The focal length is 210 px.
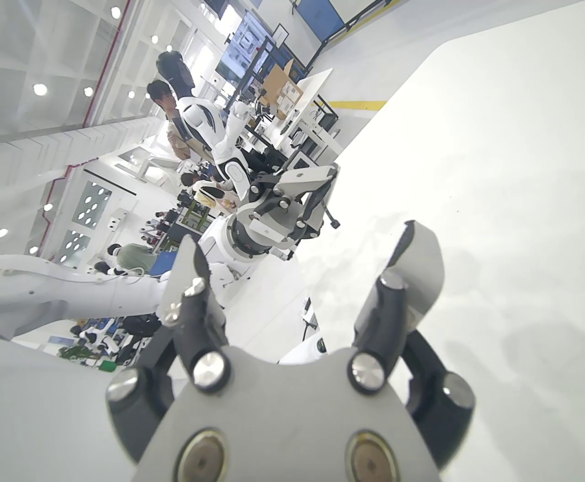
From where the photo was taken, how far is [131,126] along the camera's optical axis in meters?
4.477

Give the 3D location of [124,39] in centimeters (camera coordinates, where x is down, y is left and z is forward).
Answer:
(-347.9, 328.8, 371.8)

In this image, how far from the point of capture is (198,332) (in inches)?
2.74

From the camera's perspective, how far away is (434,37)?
157.6 cm

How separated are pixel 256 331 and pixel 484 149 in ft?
6.652

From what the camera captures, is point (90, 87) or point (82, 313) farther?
point (90, 87)

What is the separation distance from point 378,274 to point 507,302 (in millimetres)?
148

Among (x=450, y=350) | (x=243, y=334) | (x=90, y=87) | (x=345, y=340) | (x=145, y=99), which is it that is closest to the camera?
(x=450, y=350)

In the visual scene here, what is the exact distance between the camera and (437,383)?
0.070 meters

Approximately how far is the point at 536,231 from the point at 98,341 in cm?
571.3

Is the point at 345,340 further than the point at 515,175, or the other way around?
the point at 345,340

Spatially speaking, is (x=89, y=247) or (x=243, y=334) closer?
(x=243, y=334)

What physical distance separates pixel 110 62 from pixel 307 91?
15.407 ft

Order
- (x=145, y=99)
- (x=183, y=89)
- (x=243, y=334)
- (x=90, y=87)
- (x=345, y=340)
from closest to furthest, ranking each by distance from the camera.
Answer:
(x=345, y=340) < (x=183, y=89) < (x=243, y=334) < (x=90, y=87) < (x=145, y=99)

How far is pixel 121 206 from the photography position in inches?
176.13

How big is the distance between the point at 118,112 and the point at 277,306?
562.8 centimetres

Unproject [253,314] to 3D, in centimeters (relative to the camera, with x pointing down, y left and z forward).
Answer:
(87.7, 51.0, 204.6)

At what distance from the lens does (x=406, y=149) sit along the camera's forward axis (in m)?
0.400

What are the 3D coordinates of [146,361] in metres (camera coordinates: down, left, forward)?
(0.048, 0.056, 0.072)

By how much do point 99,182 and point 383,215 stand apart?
595.9 centimetres

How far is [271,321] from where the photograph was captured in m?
1.753

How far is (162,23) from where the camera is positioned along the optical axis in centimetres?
392.6

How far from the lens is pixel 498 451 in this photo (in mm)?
158
